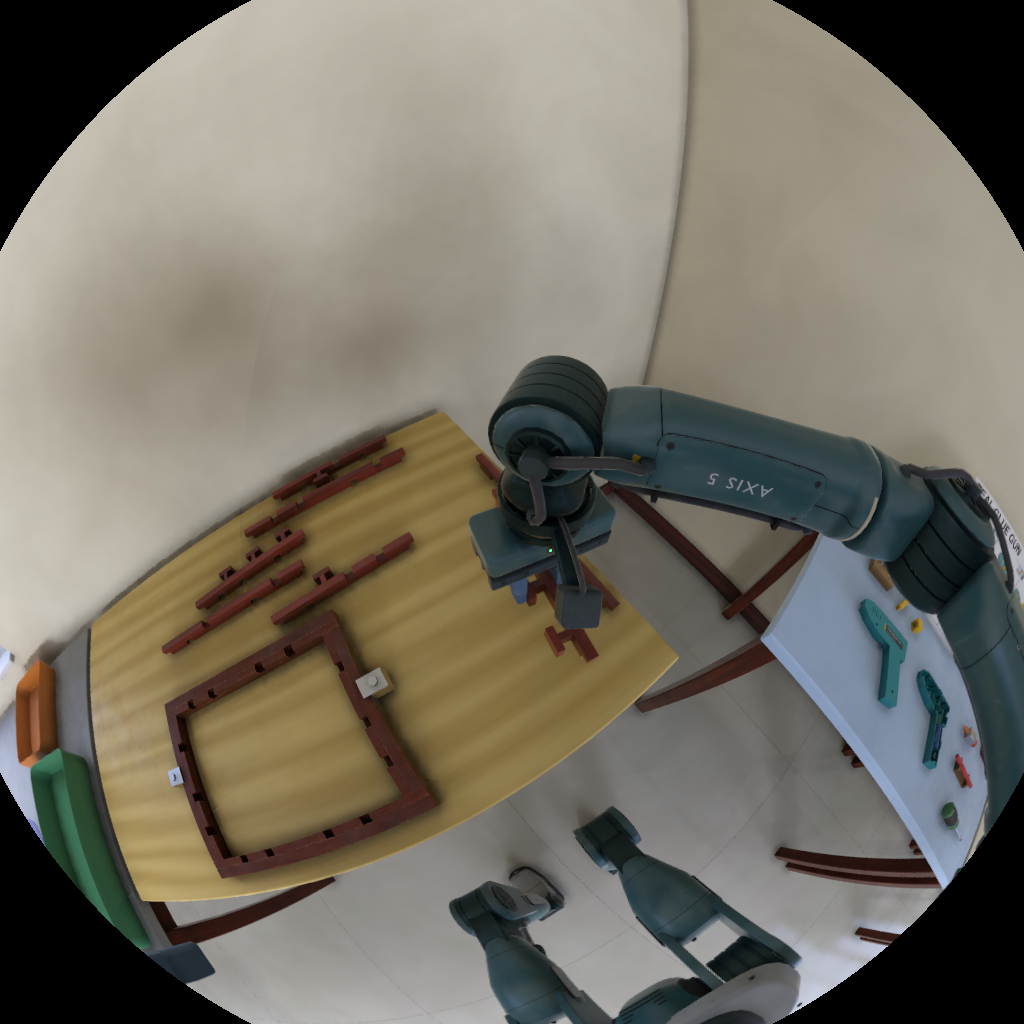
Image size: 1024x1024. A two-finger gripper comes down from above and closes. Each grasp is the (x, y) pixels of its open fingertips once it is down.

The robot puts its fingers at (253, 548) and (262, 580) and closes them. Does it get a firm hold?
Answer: Yes

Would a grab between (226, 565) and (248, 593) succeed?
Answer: Yes

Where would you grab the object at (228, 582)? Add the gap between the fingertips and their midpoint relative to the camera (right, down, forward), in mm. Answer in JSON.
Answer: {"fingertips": [[233, 561], [245, 593]], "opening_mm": 77, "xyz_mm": [-435, 104, 426]}

